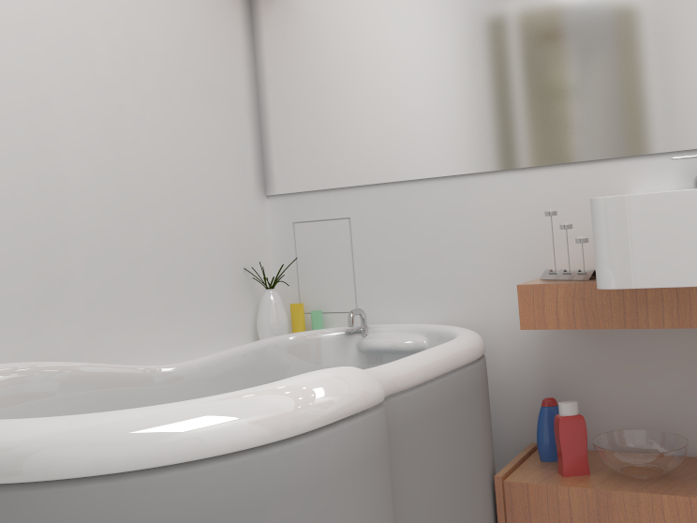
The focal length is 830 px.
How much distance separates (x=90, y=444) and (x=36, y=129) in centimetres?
124

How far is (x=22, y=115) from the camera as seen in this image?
6.92 feet

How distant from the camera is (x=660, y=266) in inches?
75.2

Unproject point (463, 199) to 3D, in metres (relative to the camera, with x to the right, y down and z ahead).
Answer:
(0.37, -0.20, 2.70)

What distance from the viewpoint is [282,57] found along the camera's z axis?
2984mm

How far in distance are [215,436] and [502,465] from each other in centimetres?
169

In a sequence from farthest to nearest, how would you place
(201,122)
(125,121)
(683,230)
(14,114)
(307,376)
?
1. (201,122)
2. (125,121)
3. (14,114)
4. (683,230)
5. (307,376)

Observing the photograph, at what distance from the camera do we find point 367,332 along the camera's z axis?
2.76m

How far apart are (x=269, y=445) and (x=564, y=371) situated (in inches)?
60.2

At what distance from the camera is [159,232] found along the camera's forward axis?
2548 mm

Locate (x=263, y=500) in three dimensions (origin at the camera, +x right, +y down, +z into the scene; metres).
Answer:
(-0.13, 0.36, 1.26)

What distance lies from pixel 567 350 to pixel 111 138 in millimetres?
1508

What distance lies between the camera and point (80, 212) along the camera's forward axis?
2267 mm

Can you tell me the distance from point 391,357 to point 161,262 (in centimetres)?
80

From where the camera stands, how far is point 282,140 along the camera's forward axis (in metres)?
3.01

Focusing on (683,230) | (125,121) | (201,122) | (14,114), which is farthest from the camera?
(201,122)

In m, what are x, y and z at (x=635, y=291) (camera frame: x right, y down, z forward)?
(0.72, 0.07, 2.12)

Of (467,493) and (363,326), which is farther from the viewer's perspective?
(363,326)

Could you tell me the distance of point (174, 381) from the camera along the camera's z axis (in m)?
2.19

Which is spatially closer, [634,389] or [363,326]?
[634,389]

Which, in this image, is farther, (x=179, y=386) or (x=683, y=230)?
(x=179, y=386)

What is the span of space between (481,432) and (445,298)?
22.4 inches

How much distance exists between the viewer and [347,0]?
2.84 m
